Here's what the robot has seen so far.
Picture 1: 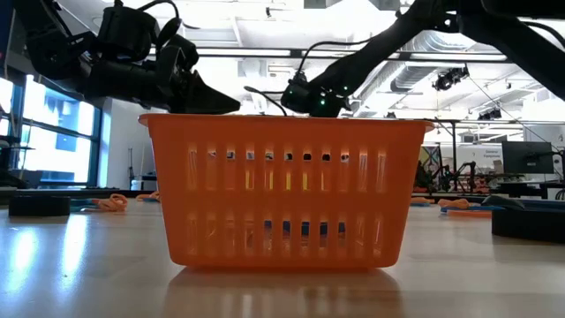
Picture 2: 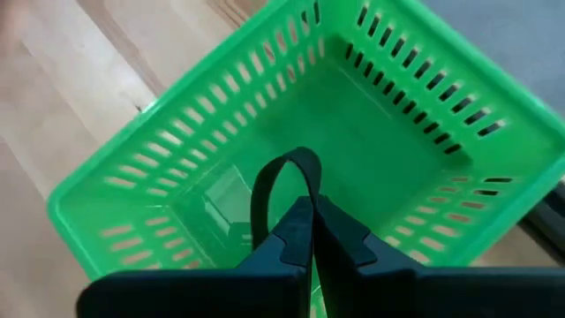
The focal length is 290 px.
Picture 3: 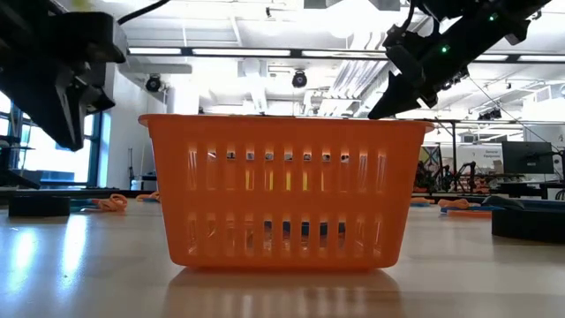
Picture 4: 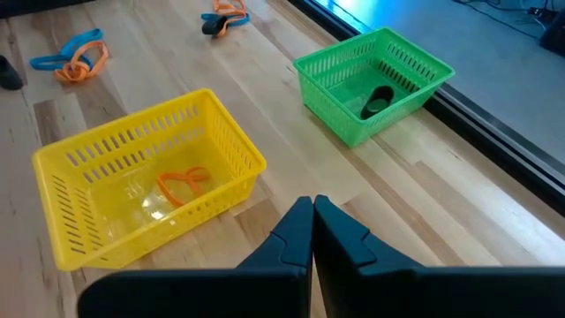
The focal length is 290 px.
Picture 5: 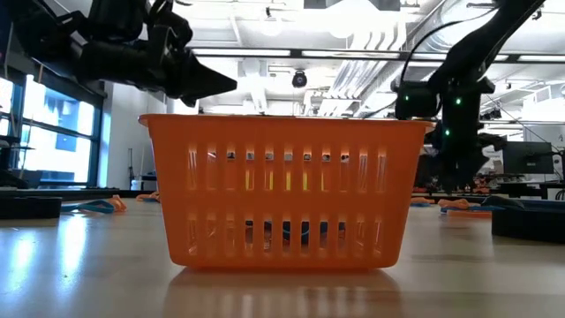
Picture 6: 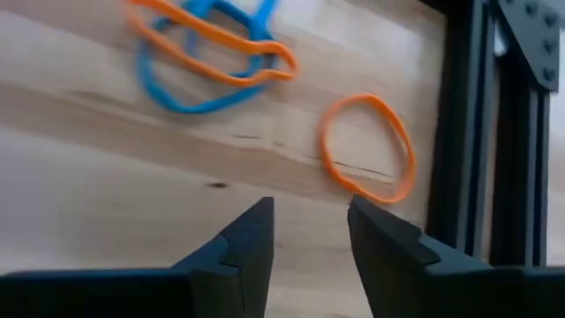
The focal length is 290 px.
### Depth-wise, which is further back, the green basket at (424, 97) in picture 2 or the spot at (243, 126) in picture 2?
The spot at (243, 126) in picture 2.

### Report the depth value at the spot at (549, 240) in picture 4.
10.5 inches.

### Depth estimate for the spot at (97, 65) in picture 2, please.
6.9 inches.

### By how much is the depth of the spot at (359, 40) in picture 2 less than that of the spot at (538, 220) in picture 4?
5.9 inches.

